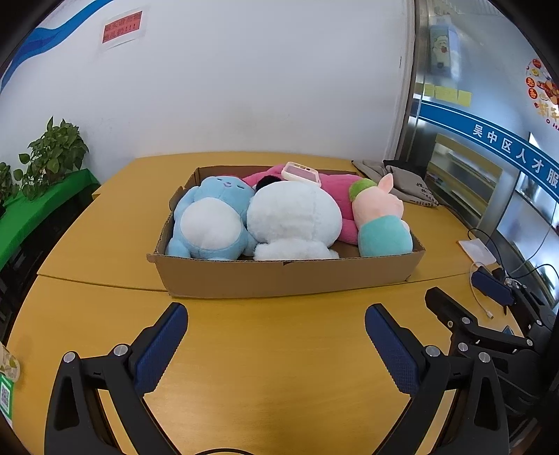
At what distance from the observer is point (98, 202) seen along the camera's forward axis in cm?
51.4

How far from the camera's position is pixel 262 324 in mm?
290

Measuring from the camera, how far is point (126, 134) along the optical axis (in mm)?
771

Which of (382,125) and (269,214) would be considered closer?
(269,214)

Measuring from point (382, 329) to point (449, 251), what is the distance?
59.4 centimetres

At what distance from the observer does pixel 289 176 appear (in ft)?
1.189

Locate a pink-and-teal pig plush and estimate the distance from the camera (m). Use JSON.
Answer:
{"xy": [380, 220], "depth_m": 0.344}

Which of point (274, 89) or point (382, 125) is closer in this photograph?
point (274, 89)

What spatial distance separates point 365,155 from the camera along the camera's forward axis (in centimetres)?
100.5

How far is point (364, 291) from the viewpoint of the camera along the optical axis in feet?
1.153

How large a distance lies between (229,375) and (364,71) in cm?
118.3

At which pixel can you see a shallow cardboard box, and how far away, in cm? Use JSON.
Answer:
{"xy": [279, 278], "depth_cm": 29.3}

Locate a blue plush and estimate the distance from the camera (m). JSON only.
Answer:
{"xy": [209, 220], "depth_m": 0.309}

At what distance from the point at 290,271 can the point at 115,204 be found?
0.576 meters

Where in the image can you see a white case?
(301,173)

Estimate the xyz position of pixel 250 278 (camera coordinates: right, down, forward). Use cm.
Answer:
(-3.5, 4.9, 28.6)

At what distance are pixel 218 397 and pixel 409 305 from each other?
0.346m

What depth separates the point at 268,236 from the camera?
1.063 ft

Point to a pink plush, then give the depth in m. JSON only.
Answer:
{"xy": [340, 195], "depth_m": 0.437}

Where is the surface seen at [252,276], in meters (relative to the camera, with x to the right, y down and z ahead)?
(-0.032, 0.046, 0.284)

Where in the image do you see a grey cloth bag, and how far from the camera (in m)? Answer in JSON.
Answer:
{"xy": [401, 182], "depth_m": 0.703}

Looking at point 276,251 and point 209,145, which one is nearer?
point 276,251

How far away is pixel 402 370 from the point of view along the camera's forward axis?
6.5cm
